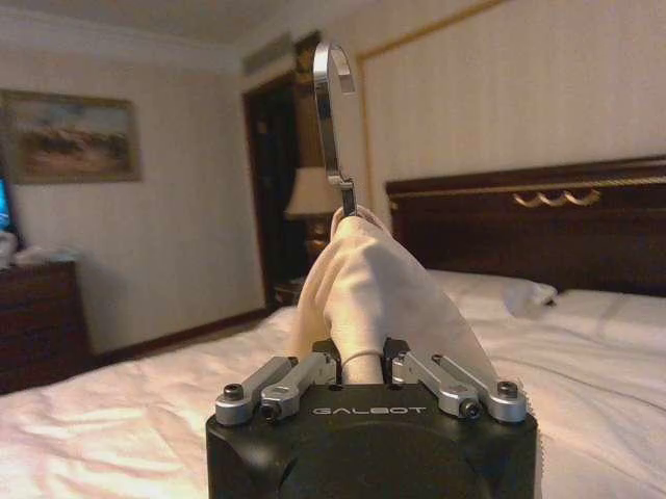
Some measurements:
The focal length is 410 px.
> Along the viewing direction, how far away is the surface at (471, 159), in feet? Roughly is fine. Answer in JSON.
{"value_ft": 7}
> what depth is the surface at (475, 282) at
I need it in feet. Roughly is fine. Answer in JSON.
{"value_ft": 6}
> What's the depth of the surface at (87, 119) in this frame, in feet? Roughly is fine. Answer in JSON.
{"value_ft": 10}
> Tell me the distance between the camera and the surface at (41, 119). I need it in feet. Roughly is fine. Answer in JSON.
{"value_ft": 9}
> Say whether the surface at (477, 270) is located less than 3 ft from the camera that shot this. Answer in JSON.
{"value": false}
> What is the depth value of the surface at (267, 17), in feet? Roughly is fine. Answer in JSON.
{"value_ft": 10}
